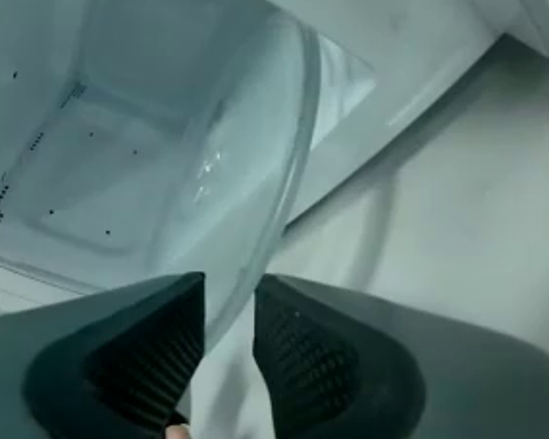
Q1. Depth estimate for pixel [428, 68], please. Measure in m. Roughly is fine.
A1. ~0.09 meters

Q2. Is the gap between the camera and pixel [386, 122] smaller than 0.07 meters? (Y/N)
A2. N

Q3. distance camera pixel [390, 103]
Measure in m. Roughly is fine.
A3. ~0.11 meters

Q4. Tell me how far into the scene pixel [432, 212] sits, measured from the camera. Measure in m. Roughly is fine.
A4. ~0.12 meters

Q5. Estimate depth: pixel [463, 22]. Measure in m. Roughly is fine.
A5. ~0.08 meters

Q6. Which one is more distant from the lens: pixel [338, 128] or pixel [370, 16]?
A6. pixel [338, 128]

Q7. Determine the distance from pixel [386, 122] to pixel [390, 103]. Measure in m. Roughly is fine.
A7. ~0.01 meters

